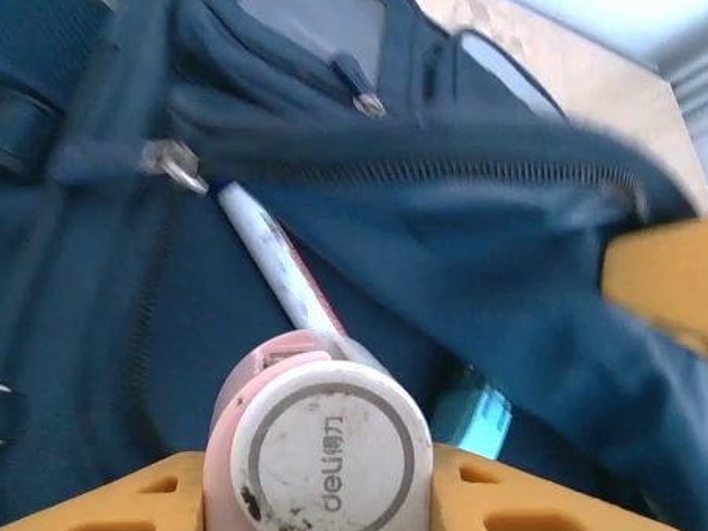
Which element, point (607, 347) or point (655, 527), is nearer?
point (655, 527)

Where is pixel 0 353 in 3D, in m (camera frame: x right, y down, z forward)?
(-0.101, 0.025, 0.166)

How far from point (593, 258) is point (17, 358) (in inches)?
6.30

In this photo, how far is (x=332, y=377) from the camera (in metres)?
0.075

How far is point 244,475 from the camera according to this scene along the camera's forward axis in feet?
0.234

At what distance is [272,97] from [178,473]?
18.7 centimetres

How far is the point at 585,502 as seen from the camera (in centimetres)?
7.5

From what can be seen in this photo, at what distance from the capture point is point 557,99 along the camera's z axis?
0.566 metres

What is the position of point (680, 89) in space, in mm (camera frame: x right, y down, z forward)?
(408, -220, 787)

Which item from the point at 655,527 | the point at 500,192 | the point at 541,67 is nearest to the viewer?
the point at 655,527

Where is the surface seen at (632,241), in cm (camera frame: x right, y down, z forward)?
(7.0, -0.6, 15.9)

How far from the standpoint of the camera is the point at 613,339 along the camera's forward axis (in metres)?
0.171

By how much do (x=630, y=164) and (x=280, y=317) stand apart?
120mm

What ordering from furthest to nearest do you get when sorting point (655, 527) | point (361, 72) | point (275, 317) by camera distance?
1. point (361, 72)
2. point (275, 317)
3. point (655, 527)

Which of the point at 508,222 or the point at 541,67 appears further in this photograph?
the point at 541,67

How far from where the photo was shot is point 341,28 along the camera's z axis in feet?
1.007

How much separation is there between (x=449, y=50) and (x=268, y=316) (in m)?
0.208

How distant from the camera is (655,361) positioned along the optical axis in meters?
0.172

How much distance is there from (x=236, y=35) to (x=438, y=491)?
22.3 cm

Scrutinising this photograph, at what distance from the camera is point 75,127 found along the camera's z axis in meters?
0.197

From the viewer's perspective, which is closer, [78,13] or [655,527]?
[655,527]

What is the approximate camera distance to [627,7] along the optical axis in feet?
2.359

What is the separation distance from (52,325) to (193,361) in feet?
0.147
